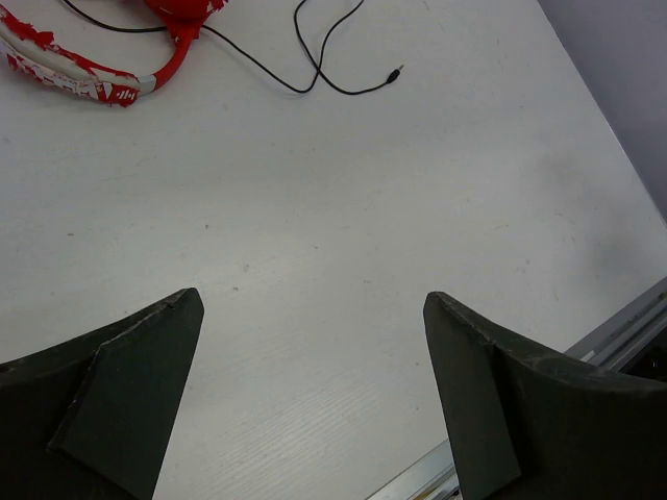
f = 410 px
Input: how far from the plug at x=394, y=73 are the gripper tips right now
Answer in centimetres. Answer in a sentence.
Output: From the fingertips, the distance to the plug at x=394, y=73 comes to 40.1 cm.
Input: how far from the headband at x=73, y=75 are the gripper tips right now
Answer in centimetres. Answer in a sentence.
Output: From the fingertips, the distance to the headband at x=73, y=75 comes to 26.6 cm.
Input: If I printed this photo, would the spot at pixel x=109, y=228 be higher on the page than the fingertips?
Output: Yes.
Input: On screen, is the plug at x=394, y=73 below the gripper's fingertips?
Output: No.
